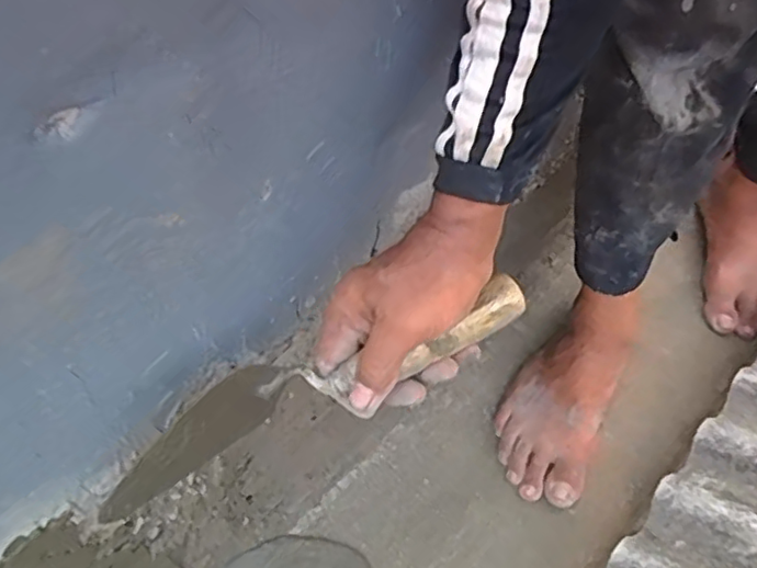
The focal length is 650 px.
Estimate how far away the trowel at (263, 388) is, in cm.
41.9
